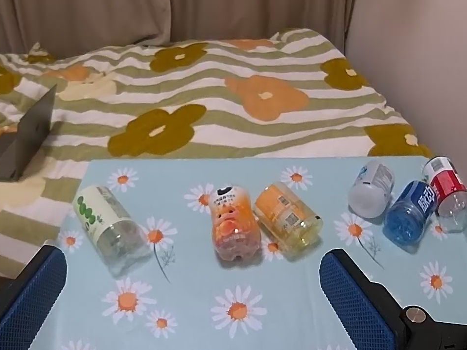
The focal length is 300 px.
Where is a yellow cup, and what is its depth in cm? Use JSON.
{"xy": [288, 214], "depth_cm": 35.2}
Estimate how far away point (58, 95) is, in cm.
106.4
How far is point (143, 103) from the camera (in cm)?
104.2
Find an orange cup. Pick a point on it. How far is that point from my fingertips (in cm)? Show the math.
Where the fingertips would meet: pixel (194, 242), depth ~ 13.1 cm
Orange cup: pixel (234, 226), depth ~ 34.3 cm
Forward = object depth - fingertip depth = 34.3 - 13.1 = 21.2 cm
Right of the fingertips ~ 4.6 cm
Down from the fingertips ~ 3.8 cm
Distance = sqrt(forward**2 + right**2 + down**2) = sqrt(21.2**2 + 4.6**2 + 3.8**2) = 22.0 cm
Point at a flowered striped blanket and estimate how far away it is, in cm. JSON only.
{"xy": [197, 108], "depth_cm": 91.8}
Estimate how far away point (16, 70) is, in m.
1.237
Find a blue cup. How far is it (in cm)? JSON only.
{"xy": [410, 214], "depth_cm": 32.6}
